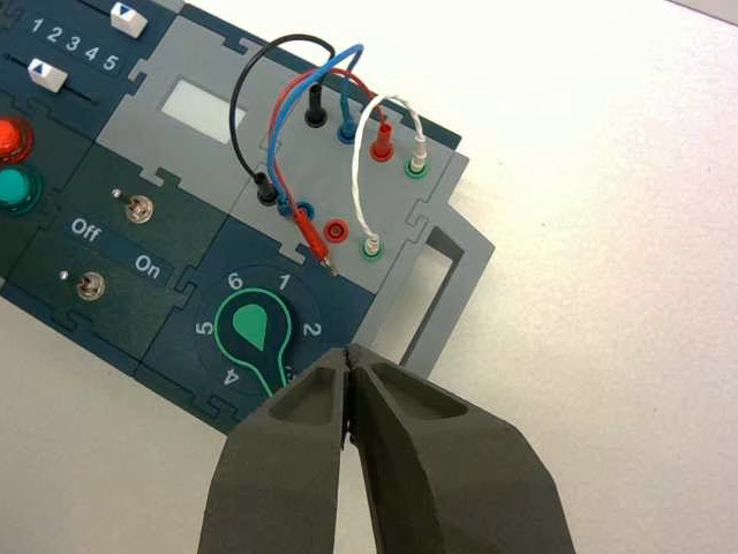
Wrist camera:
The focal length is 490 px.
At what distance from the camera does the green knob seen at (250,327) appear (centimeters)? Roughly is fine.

The green knob seen at (250,327) sits about 25 cm away.

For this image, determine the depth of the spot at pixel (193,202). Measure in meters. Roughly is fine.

0.28 m, roughly.

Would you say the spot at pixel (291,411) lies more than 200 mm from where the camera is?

No.

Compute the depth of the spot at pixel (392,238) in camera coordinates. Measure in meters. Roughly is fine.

Approximately 0.29 m.

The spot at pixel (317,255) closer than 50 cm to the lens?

Yes.

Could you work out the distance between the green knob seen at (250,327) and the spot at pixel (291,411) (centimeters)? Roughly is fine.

Best guess: 17 cm.

